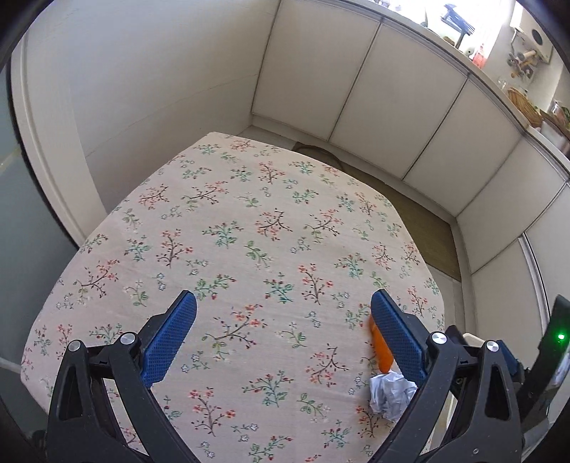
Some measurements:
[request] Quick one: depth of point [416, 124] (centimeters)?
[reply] 72.9 centimeters
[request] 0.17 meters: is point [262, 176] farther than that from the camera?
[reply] yes
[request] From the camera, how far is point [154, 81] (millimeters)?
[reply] 349 millimeters
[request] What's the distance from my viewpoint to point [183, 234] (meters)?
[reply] 0.294 meters
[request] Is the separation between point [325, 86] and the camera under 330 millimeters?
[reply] no
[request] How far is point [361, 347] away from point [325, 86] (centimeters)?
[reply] 92.1 centimeters
